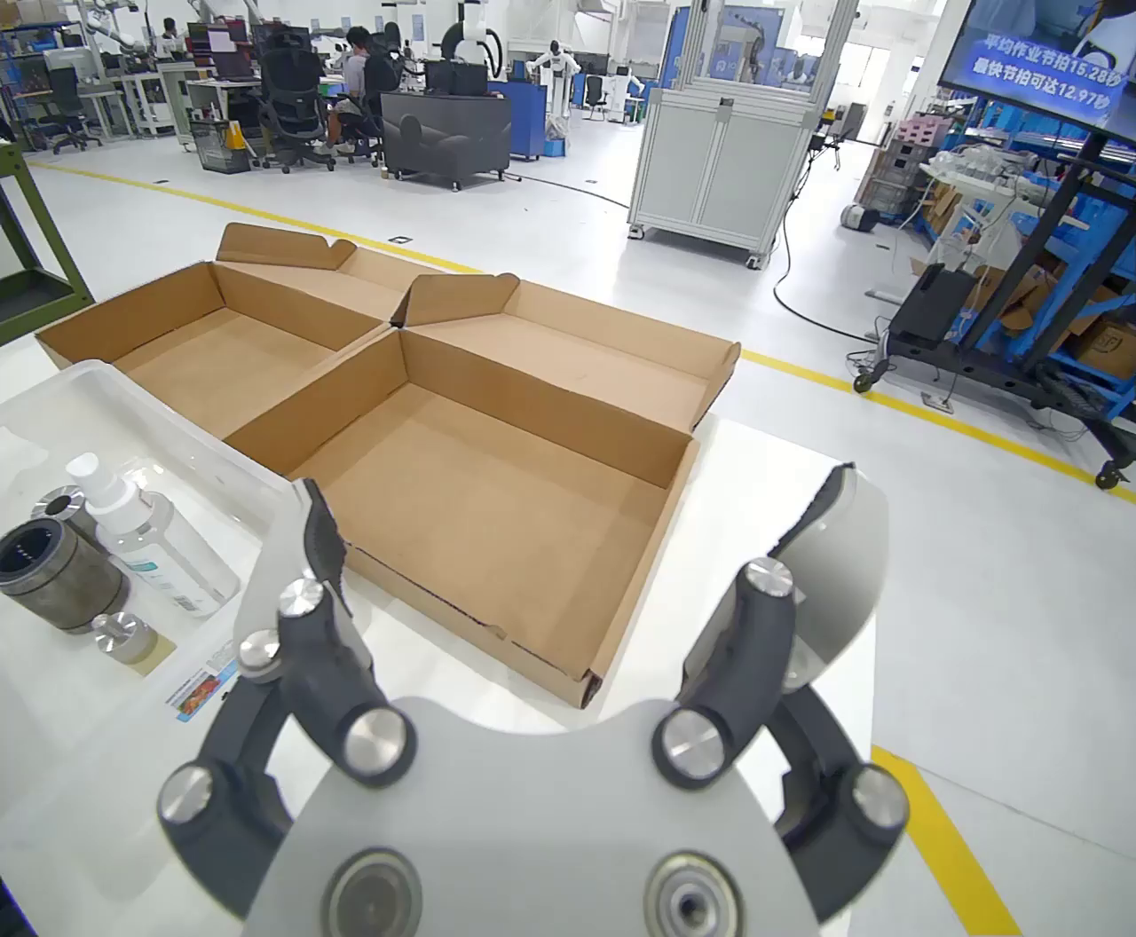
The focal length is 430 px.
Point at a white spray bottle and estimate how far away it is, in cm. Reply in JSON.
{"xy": [153, 540], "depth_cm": 23.4}
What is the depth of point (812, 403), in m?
1.54
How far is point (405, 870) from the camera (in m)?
0.04
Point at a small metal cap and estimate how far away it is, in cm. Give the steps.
Position in the image: (123, 637)
Edges: (96, 618), (150, 654)
Span in the image = √((150 - 96)² + (654 - 618)²) = 65 px
Physical span ≈ 3.7 cm
Distance = focal length · physical span / span in the image = 430 · 3.7 / 65 = 24.5 cm
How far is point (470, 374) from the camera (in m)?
0.43
